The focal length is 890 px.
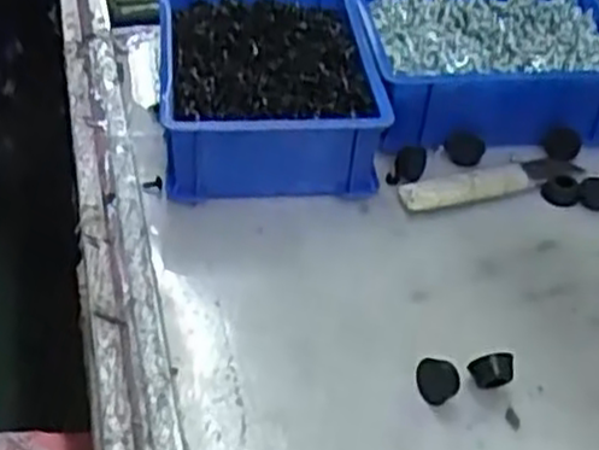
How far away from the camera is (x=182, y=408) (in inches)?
18.17

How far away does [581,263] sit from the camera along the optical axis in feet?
1.845

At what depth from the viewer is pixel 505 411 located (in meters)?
0.476

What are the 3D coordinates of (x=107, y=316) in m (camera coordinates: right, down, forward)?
(-0.108, 0.051, 0.496)

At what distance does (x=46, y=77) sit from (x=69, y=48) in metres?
0.526

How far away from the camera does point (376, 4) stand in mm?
658

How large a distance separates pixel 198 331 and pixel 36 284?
0.906 m

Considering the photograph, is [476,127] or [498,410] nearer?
[498,410]

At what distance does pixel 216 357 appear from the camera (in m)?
0.493

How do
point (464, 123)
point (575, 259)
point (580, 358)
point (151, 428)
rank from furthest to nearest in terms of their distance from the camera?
point (464, 123), point (575, 259), point (580, 358), point (151, 428)

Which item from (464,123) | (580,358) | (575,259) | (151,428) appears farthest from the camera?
(464,123)

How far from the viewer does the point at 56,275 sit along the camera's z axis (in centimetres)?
132.8

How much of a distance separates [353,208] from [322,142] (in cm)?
5.1

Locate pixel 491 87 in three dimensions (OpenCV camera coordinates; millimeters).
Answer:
(129, -92, 602)

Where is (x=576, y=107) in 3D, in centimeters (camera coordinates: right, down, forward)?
(19.3, -8.1, 62.6)

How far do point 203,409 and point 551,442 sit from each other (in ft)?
0.592

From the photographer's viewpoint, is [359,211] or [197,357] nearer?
[197,357]

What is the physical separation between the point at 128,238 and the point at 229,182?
0.076 meters

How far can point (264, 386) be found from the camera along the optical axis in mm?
486

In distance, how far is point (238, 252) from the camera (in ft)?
1.830

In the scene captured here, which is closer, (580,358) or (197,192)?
(580,358)

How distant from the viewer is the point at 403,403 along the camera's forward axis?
1.561 ft

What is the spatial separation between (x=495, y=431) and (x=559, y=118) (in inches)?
10.07
